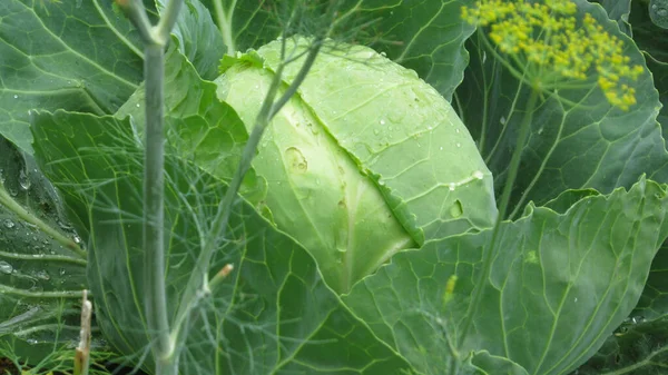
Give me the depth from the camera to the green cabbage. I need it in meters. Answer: ~0.931 meters
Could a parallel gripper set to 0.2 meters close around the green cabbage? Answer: Yes
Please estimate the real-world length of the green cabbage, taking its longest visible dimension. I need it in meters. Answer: ~0.200 meters
